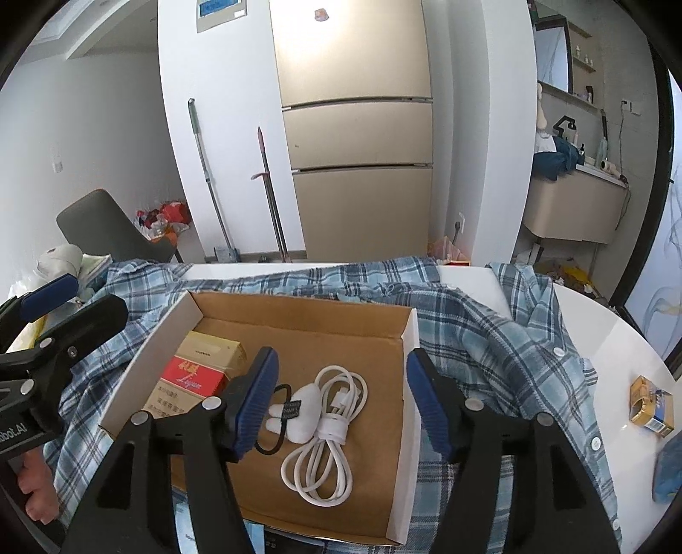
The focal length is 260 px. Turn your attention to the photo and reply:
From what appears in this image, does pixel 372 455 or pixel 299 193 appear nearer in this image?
pixel 372 455

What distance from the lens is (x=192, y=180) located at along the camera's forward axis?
1.429m

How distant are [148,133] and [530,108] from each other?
11.584 ft

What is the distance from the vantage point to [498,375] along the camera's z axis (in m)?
0.172

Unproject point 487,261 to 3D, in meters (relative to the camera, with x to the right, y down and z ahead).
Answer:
(0.735, -0.116, 1.160)

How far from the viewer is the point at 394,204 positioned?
95.1 cm

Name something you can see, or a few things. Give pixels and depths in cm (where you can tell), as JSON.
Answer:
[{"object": "small gold-and-blue pack", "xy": [650, 407]}, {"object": "white table", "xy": [618, 341]}, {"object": "coiled white cable", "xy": [337, 418]}, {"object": "cardboard box", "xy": [411, 405]}, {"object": "blue plaid shirt", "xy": [490, 333], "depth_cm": 18.6}, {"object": "blue cloth", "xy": [669, 469]}]

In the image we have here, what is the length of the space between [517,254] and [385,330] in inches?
69.09

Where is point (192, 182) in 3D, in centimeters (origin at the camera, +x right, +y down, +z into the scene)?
(-97.8, -67.7, 143.7)

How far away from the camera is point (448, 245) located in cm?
127.8

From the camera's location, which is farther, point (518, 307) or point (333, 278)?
point (333, 278)

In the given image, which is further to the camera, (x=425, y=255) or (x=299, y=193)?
(x=425, y=255)

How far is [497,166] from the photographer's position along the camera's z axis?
2.828 ft

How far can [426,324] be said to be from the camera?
249 millimetres

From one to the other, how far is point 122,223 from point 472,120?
5.081 ft

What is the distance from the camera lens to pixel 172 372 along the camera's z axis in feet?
0.555

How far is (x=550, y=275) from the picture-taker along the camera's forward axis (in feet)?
4.561

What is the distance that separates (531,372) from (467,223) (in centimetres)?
119.7
